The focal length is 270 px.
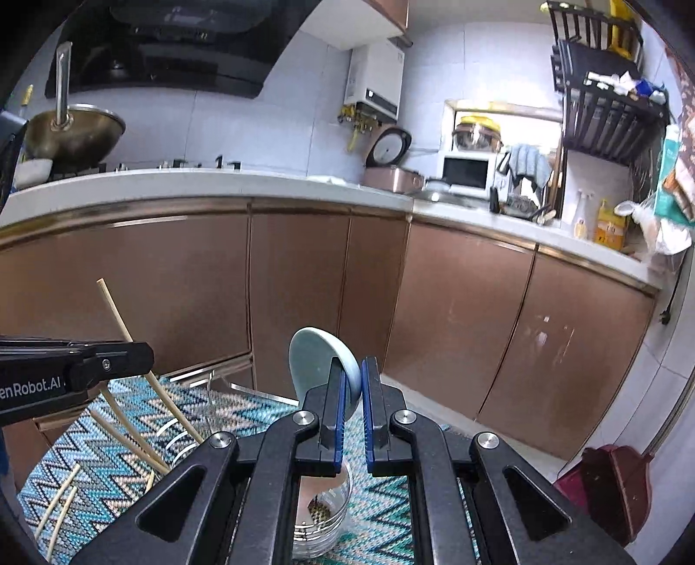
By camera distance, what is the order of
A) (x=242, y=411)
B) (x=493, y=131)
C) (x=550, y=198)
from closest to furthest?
(x=242, y=411) → (x=550, y=198) → (x=493, y=131)

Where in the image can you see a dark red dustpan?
[608, 491]

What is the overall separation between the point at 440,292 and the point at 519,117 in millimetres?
1165

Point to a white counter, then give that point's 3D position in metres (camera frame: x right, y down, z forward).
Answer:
(217, 178), at (-0.235, -0.203, 0.389)

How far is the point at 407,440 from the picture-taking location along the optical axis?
7.3 cm

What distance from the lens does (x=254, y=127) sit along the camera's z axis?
89.5cm

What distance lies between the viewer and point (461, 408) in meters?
0.894

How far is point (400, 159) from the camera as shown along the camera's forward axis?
1.410m

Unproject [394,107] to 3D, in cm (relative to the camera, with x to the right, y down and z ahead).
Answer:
(23.3, -108.0, 124.3)

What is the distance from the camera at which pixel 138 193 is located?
0.953 feet

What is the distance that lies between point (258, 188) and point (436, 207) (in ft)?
1.971

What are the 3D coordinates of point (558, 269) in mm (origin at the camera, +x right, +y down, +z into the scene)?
(593, -78, 607)

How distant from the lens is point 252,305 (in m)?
0.544

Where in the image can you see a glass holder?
(326, 522)

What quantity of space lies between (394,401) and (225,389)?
568 mm

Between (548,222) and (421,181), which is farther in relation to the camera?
(421,181)

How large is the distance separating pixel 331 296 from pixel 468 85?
145.3 cm

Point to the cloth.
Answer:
[109, 470]

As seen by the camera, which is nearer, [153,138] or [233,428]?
[233,428]

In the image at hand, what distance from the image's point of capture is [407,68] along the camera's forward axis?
124.1cm

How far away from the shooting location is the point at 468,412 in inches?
34.56
